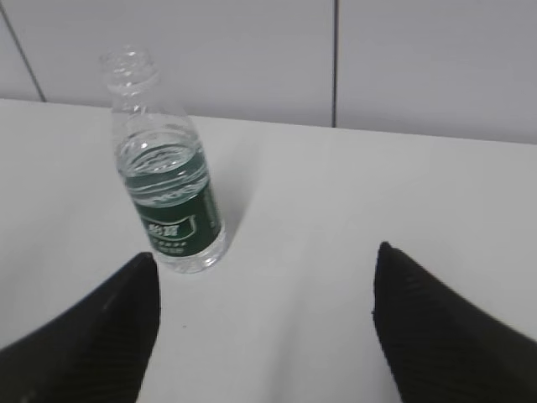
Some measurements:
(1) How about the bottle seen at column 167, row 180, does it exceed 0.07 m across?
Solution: No
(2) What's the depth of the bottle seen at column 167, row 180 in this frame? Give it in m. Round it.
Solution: 0.27 m
